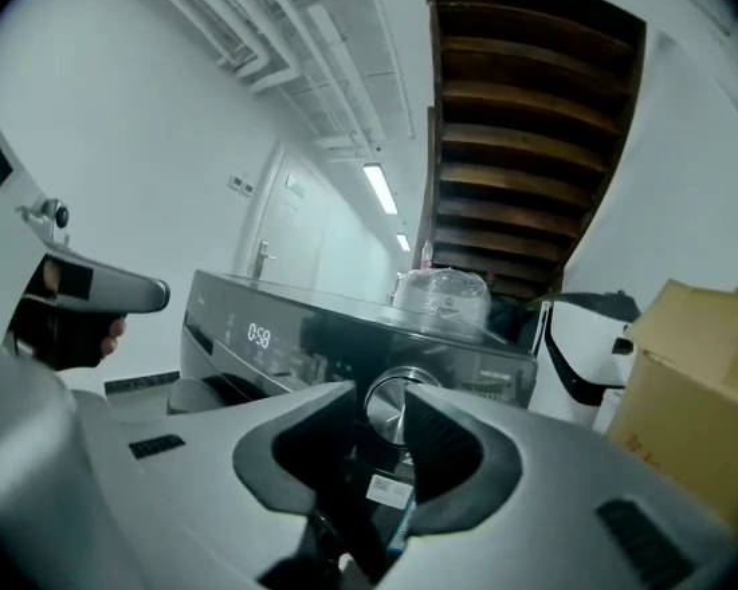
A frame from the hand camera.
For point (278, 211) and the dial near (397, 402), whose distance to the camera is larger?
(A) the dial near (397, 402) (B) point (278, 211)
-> B
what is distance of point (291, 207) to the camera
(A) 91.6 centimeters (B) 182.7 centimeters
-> B
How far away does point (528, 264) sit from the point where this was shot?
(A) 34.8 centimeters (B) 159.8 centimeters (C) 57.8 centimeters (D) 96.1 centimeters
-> B
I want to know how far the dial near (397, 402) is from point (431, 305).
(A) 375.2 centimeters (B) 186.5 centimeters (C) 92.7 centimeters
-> C
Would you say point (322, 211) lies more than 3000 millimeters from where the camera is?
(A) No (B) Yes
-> A
